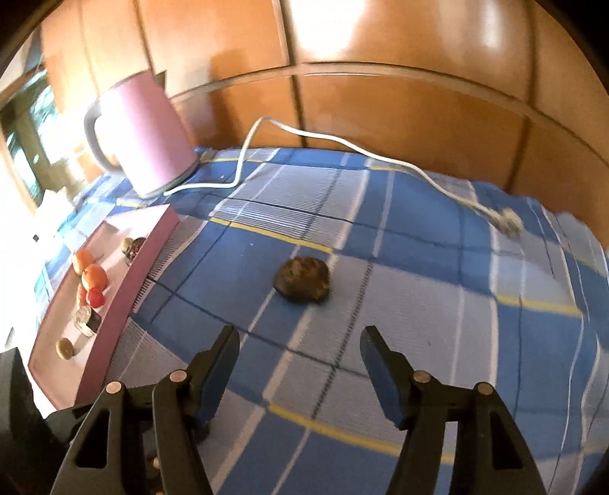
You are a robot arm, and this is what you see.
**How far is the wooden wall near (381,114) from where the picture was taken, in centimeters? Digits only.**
32.3

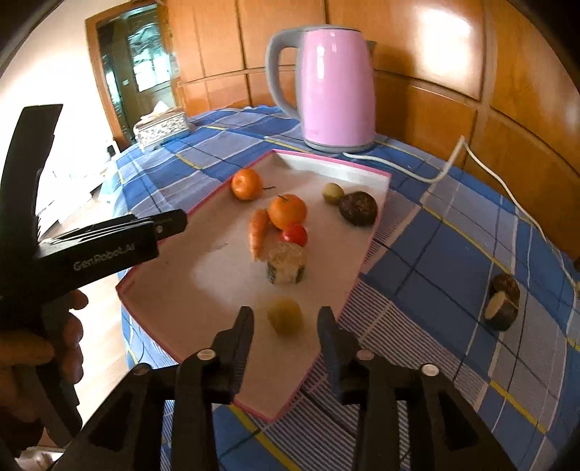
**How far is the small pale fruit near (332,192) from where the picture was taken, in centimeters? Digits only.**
25.5

